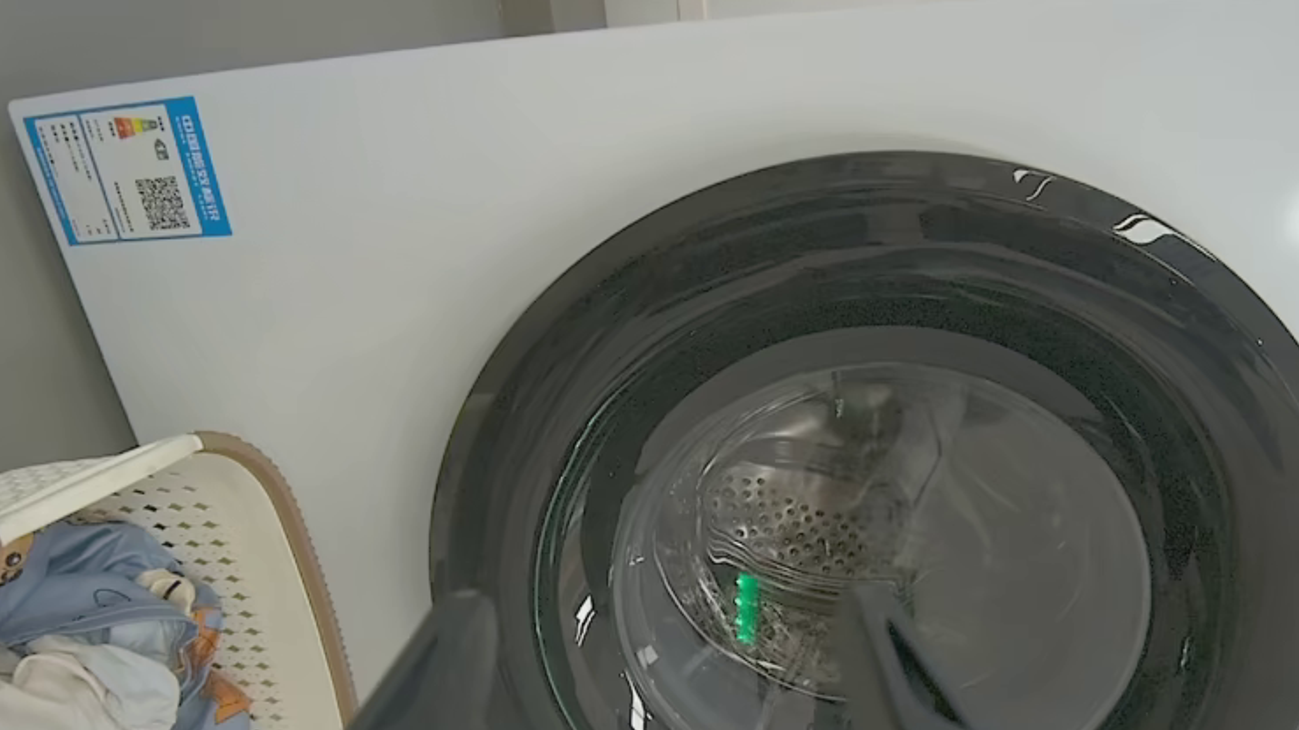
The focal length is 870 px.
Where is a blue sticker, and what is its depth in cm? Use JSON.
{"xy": [123, 160], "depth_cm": 42.5}
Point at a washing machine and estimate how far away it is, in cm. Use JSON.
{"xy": [1101, 313], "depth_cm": 36.1}
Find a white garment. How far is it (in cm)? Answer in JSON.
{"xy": [53, 709], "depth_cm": 38.2}
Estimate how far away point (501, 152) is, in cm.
38.6
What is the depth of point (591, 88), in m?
0.368
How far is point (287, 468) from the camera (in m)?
0.492
